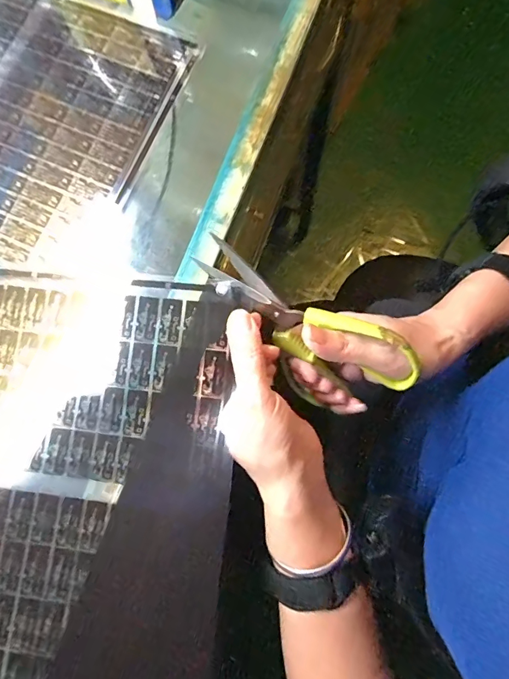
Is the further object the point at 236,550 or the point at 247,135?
the point at 247,135

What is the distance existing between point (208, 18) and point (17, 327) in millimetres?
516

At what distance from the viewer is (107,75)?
13.39 inches

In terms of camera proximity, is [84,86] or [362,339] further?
[84,86]

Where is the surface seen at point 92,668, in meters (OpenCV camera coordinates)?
(-0.099, 0.202, 0.262)

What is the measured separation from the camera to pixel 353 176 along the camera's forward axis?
1.073 metres

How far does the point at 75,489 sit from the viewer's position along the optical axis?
28.2 centimetres

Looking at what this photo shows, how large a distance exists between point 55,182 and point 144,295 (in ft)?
0.402

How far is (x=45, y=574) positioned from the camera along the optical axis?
0.901ft

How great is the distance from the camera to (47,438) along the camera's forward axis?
0.289 m

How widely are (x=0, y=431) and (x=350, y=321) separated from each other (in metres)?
0.246

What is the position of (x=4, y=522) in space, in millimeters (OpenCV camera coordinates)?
(-165, 121, 281)

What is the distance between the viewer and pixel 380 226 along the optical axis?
1.125 m

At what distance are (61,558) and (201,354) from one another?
159 millimetres

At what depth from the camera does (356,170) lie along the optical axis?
1.063 meters

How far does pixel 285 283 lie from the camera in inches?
43.35

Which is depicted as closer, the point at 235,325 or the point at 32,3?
the point at 235,325

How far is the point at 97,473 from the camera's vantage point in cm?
28.2

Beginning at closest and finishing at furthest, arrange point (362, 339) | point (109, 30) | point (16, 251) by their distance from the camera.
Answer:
1. point (362, 339)
2. point (16, 251)
3. point (109, 30)

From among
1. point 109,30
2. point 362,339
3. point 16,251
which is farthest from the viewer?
point 109,30

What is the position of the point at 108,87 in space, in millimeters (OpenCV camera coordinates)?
(-116, -200, 338)

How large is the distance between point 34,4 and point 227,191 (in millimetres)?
240

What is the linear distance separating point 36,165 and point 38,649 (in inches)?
13.17
